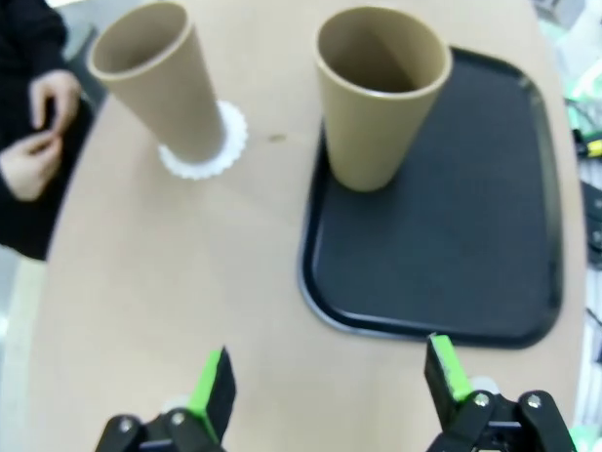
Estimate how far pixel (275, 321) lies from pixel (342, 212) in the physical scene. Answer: Pixel (342, 212) and pixel (275, 321) sit about 4.6 inches from each other.
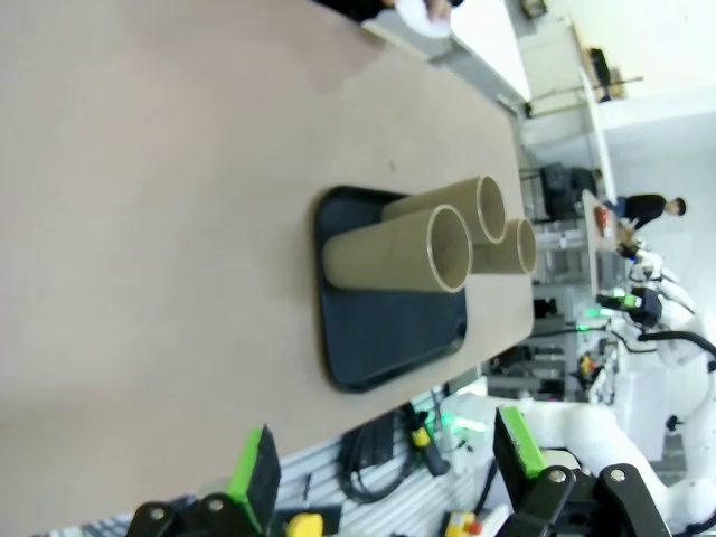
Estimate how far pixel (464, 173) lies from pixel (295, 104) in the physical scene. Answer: Pixel (295, 104) and pixel (464, 173) sit about 16.7 inches from each other.
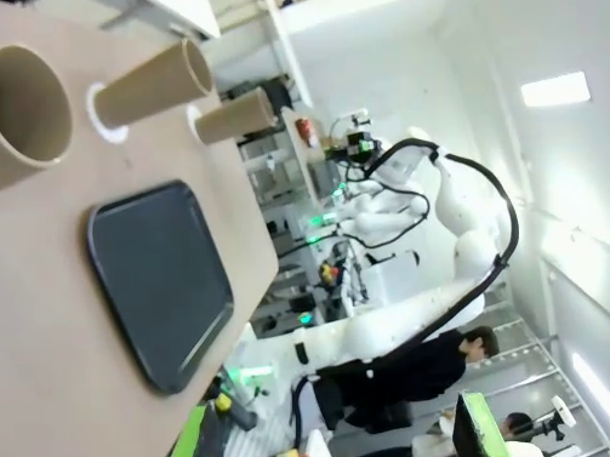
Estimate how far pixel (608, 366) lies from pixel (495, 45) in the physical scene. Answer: Pixel (495, 45) and pixel (608, 366) sit about 119.2 inches from each other.
